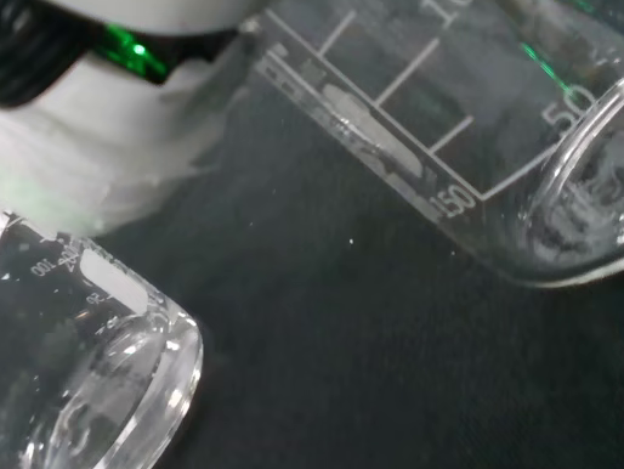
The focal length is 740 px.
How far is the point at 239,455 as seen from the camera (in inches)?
6.32

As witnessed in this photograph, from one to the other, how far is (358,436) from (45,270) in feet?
0.27

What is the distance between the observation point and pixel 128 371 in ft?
0.59

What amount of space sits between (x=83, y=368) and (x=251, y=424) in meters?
0.04

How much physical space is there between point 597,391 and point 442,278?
4.6 centimetres

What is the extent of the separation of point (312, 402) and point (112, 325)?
5.7 cm

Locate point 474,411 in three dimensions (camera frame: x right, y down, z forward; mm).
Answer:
(27, 29, 125)

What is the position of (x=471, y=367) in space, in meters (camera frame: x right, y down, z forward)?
(0.028, 0.023, 0.131)

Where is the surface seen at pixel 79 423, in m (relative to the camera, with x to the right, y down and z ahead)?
(-0.054, 0.044, 0.174)

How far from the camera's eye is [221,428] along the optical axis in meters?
0.17

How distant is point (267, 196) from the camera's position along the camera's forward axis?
0.784 feet

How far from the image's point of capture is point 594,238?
0.13 metres

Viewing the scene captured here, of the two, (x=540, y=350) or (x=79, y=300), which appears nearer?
(x=540, y=350)

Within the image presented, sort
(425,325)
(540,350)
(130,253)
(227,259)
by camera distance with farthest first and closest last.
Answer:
1. (130,253)
2. (227,259)
3. (425,325)
4. (540,350)

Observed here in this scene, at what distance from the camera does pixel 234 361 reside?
0.19m

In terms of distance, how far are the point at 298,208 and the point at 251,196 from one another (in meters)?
0.04

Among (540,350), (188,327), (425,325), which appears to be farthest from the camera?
(188,327)

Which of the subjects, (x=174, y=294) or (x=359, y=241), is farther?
(x=174, y=294)

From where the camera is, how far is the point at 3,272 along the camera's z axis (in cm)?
16.6

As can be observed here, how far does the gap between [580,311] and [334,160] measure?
0.11 metres

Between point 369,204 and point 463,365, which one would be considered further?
point 369,204

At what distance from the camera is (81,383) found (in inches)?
6.88

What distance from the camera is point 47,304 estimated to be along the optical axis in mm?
172
